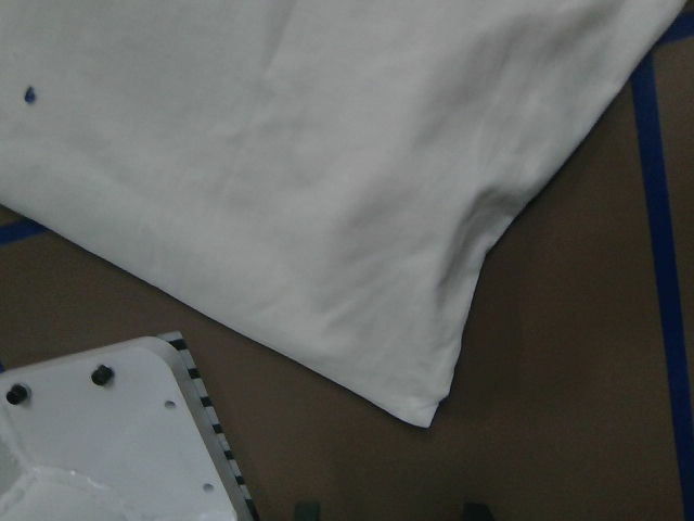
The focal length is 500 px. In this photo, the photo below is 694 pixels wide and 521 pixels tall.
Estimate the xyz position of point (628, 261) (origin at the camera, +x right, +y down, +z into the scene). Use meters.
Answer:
(0.134, 0.001, 0.239)

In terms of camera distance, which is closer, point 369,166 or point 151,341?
point 369,166

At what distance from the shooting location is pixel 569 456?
276 millimetres

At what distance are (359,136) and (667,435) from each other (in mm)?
225

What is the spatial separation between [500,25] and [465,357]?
15.9 centimetres

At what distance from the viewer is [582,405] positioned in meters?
0.27

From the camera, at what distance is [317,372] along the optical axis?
0.913 feet

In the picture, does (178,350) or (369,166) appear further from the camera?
(178,350)

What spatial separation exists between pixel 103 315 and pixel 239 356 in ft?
0.27

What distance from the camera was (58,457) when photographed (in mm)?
315

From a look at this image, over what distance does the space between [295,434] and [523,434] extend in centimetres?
12.9

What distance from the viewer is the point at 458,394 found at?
272mm

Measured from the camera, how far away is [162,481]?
311 millimetres

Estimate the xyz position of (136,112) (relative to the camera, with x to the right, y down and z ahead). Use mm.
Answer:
(-104, -72, 246)

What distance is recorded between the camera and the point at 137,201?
0.26 m

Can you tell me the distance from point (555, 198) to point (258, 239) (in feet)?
0.47

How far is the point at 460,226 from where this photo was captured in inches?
8.93

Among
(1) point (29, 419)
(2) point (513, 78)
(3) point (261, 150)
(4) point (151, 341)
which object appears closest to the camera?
(2) point (513, 78)

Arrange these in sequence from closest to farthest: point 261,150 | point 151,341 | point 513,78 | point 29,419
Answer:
point 513,78 < point 261,150 < point 151,341 < point 29,419

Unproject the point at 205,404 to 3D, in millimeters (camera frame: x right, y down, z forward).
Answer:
(-83, 85, 293)

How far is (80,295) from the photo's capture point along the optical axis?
0.28 meters

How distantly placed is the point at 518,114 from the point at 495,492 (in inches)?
8.29

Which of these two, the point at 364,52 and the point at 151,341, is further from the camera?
the point at 151,341
